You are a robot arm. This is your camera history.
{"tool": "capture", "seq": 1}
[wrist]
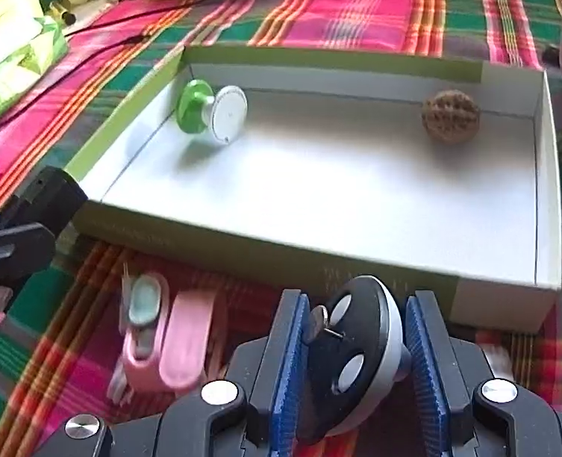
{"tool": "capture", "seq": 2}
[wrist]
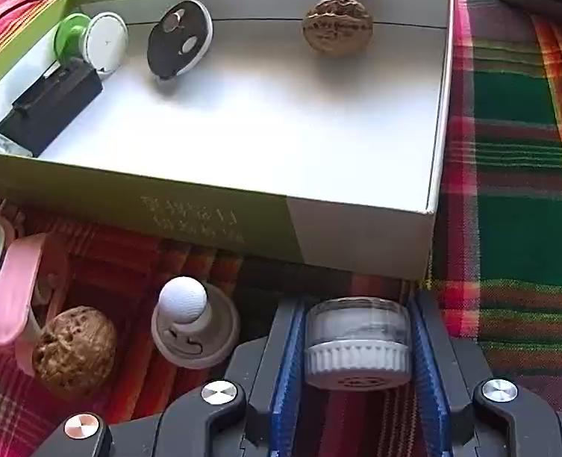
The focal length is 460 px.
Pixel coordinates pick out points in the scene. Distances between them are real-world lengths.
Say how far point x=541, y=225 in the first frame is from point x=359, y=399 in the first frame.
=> It's about 138 mm.
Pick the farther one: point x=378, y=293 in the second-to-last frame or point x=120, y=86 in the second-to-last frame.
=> Probably point x=120, y=86 in the second-to-last frame.
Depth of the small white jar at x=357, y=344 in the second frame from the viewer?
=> That's 103 mm.
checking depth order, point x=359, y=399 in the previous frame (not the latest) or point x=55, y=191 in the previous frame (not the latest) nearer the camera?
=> The nearer one is point x=359, y=399 in the previous frame (not the latest).
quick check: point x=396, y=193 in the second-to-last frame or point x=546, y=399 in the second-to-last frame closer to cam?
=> Point x=546, y=399 in the second-to-last frame.
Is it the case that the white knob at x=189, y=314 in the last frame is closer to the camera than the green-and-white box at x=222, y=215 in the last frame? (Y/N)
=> Y
